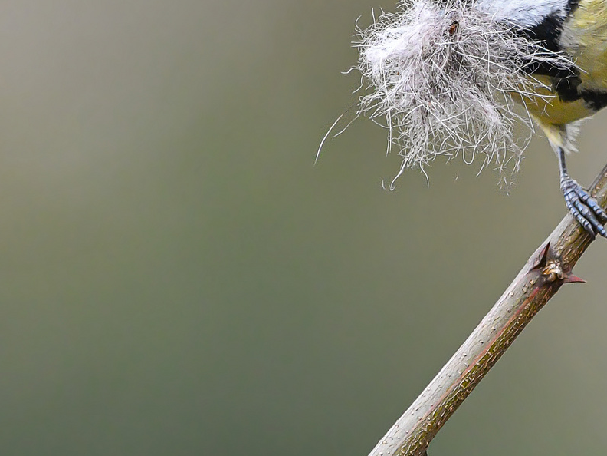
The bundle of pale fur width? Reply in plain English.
The real-world width of the bundle of pale fur is close to 3.8 cm.

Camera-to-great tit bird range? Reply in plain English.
The depth of the great tit bird is 25.8 cm.

